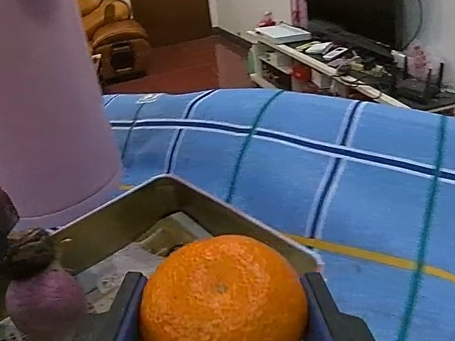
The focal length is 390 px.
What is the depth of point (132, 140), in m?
0.408
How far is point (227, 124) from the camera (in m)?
0.343
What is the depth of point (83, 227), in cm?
25.1
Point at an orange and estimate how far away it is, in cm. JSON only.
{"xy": [224, 307], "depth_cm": 9.1}
